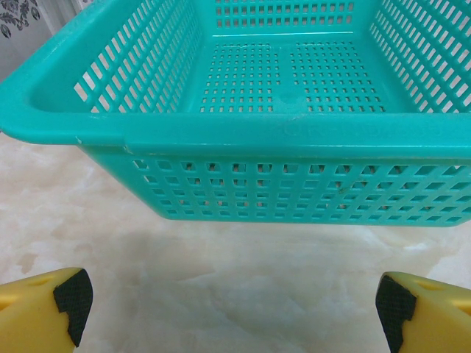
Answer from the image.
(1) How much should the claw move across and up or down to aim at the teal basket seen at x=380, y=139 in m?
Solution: 0.042 m right / 0.046 m up
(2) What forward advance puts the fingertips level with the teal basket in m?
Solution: 0.010 m
